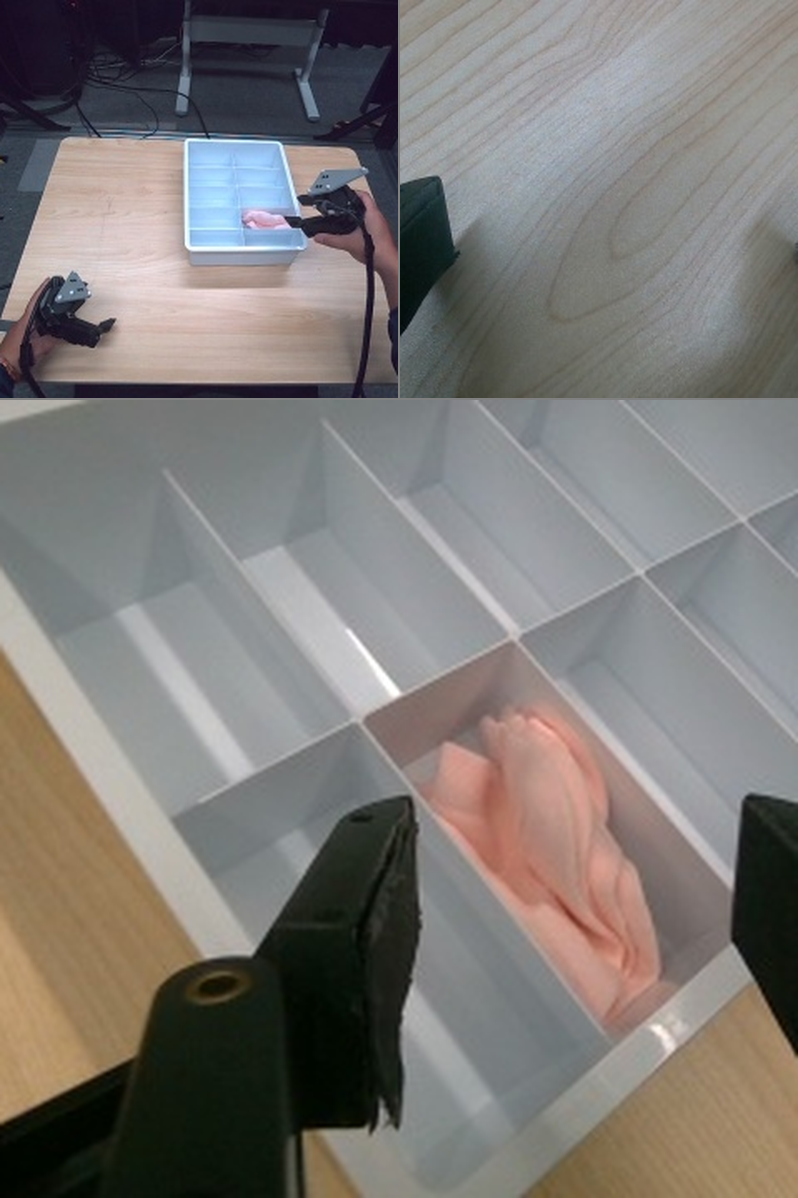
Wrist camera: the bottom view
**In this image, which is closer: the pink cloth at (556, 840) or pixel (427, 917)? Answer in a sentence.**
The pink cloth at (556, 840) sits closer.

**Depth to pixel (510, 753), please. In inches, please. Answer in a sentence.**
The camera is 8.6 in from pixel (510, 753).

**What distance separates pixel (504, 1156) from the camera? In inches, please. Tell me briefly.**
Depth: 5.5 in.

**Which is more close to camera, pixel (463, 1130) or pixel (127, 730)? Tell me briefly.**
Pixel (463, 1130), I think.

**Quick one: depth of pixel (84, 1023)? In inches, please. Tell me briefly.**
Depth: 8.9 in.

